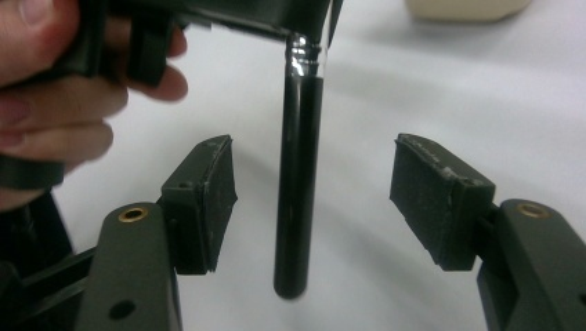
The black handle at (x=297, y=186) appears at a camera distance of 9.2 cm.
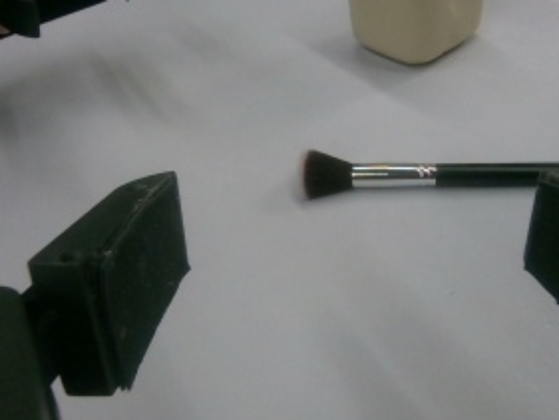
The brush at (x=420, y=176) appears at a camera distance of 22.8 cm.
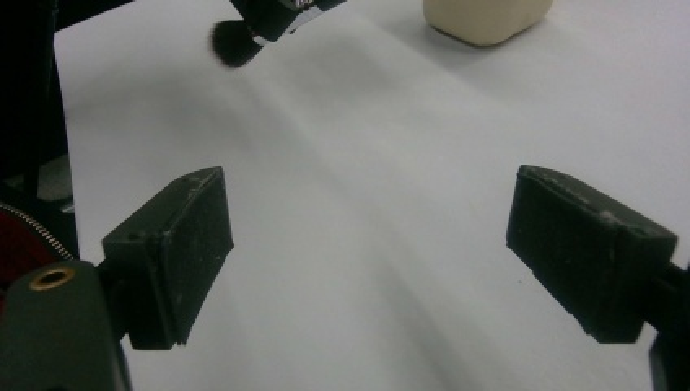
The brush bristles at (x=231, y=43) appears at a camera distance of 18.9 cm.
